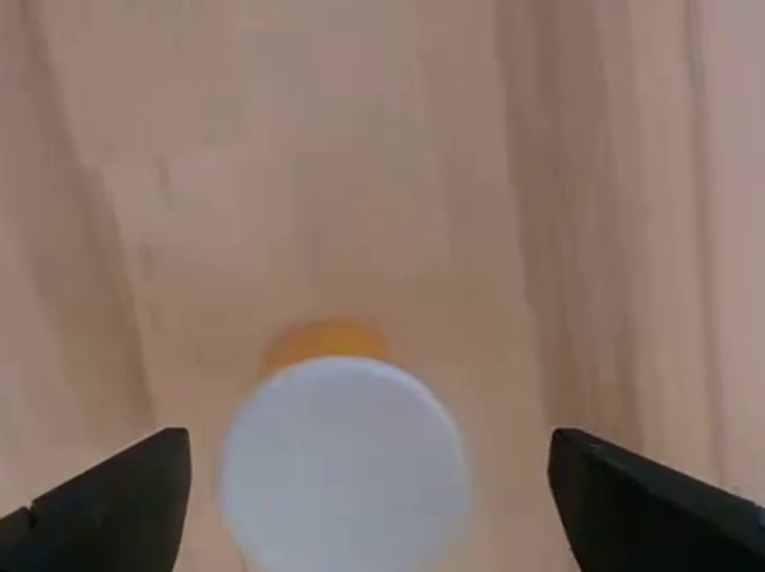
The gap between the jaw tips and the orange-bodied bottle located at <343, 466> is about 0.7 cm.
